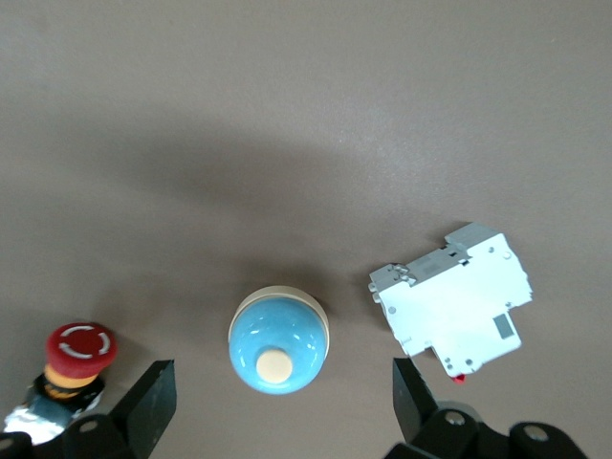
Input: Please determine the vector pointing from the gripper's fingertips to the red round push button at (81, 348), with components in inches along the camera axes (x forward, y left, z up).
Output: (2.2, 4.9, -0.4)
